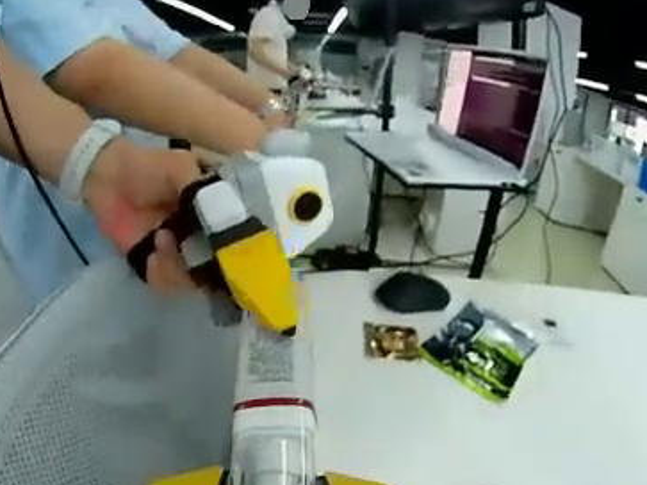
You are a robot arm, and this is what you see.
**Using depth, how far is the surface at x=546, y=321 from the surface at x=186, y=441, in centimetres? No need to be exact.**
Straight line: 48 centimetres.

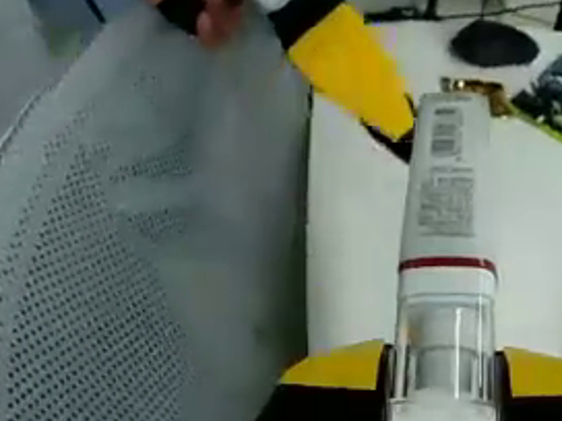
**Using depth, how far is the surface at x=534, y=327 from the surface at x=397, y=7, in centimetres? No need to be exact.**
Straight line: 173 centimetres.

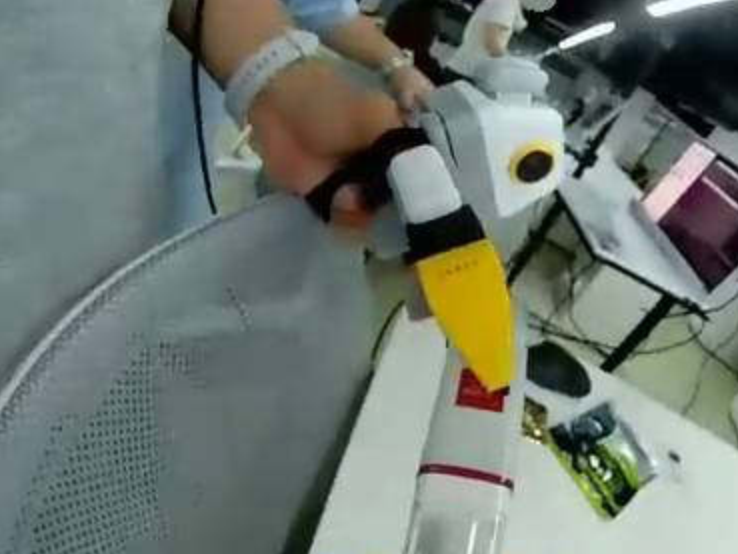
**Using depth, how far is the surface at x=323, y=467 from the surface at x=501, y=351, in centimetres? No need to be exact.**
Straight line: 21 centimetres.

